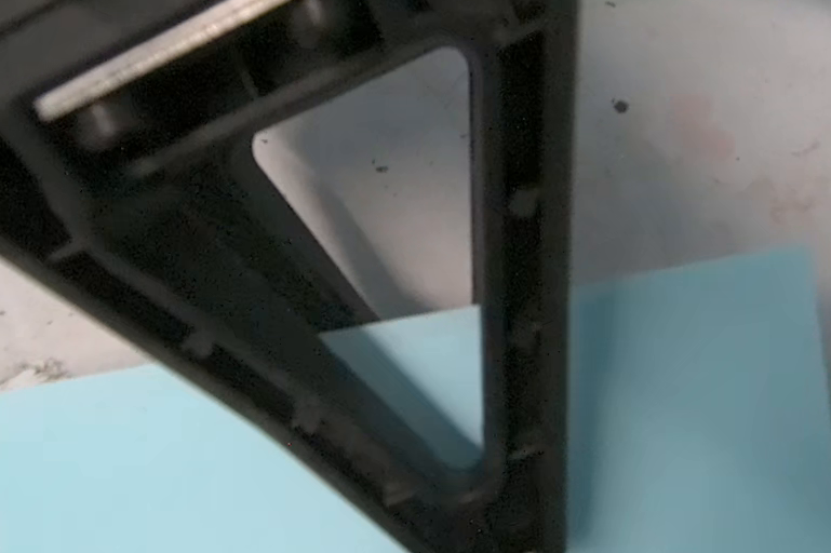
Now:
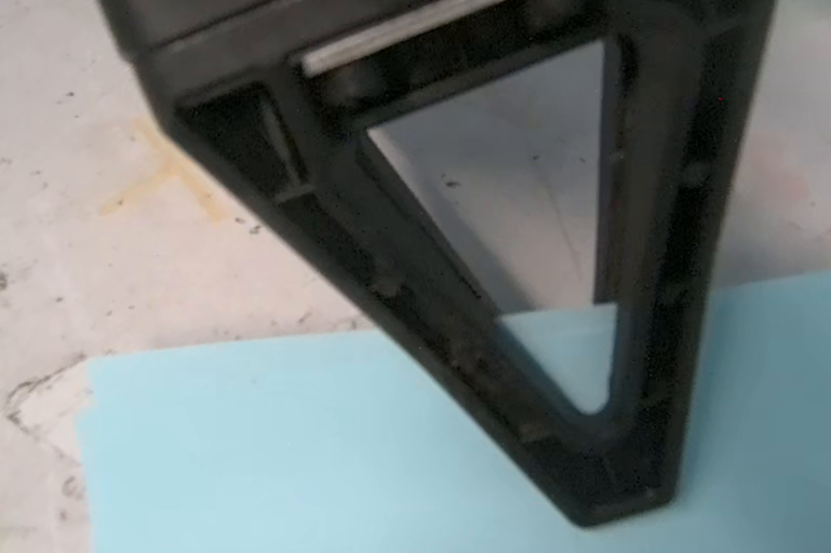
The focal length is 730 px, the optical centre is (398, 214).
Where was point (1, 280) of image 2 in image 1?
out of view
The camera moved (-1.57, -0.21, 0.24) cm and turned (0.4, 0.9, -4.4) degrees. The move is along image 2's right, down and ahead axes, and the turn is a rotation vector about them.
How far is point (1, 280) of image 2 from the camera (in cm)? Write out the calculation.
Same point in image 1: out of view, so can't triangulate
Depth ≈ 13.7 cm
